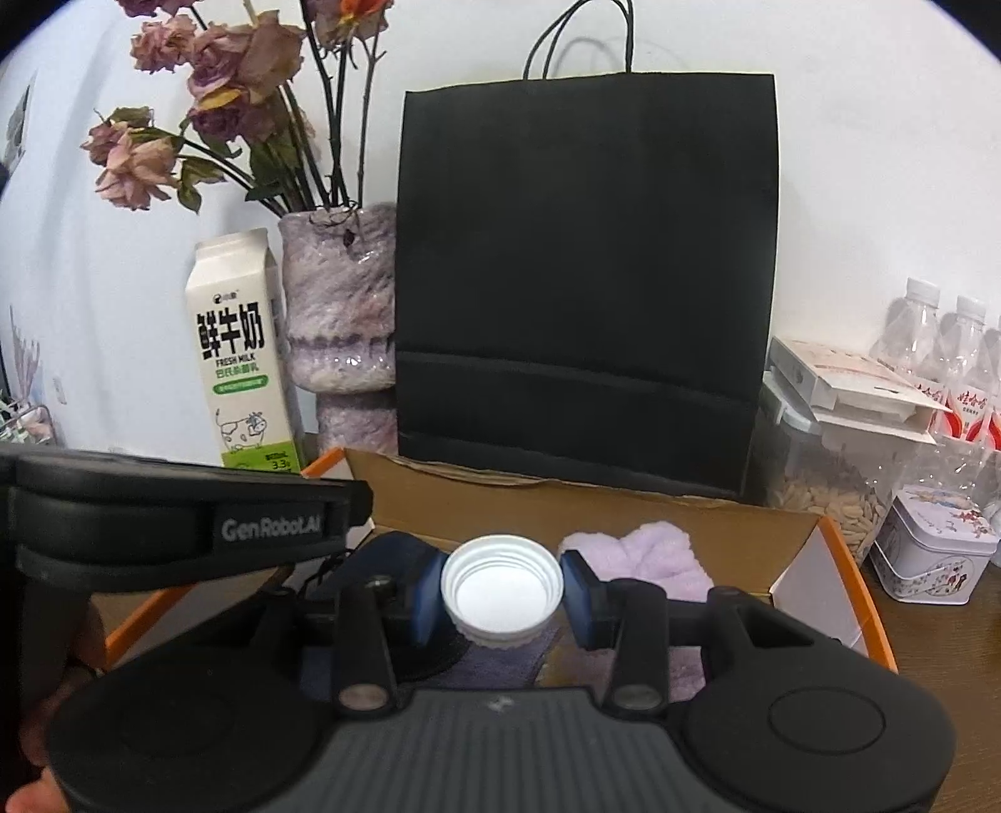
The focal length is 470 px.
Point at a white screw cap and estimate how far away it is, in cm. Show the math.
Position in the image: (502, 588)
Endpoints: (440, 588), (562, 594)
Size in the image = sqrt((562 - 440)**2 + (594 - 588)**2) = 122 px
Real size ~ 3.2 cm
Distance from the camera = focal length * real size / size in the image = 470 * 3.2 / 122 = 12.3 cm
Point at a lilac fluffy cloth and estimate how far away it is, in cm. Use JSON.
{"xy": [645, 557], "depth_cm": 17.0}
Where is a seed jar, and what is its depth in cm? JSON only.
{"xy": [826, 476], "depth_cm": 24.6}
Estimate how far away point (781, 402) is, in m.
0.25
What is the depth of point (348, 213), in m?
0.29
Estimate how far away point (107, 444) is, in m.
0.85
